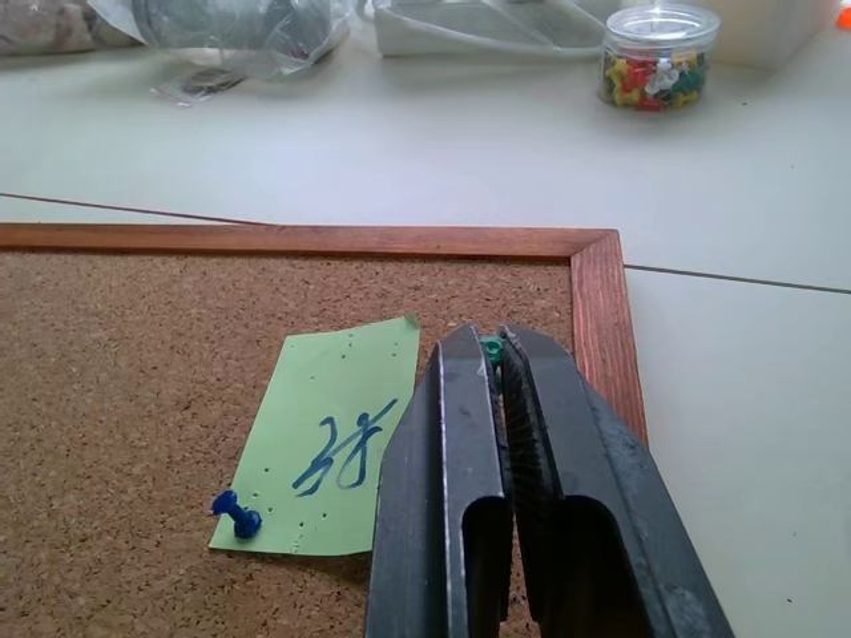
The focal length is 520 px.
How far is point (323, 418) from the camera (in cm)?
15.6
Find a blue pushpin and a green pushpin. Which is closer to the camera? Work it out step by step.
Blue pushpin: at (237, 516), depth ≈ 13.1 cm
Green pushpin: at (492, 352), depth ≈ 8.9 cm
Depths: 8.9 < 13.1
Answer: green pushpin
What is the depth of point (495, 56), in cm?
37.8
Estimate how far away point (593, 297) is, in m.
0.178
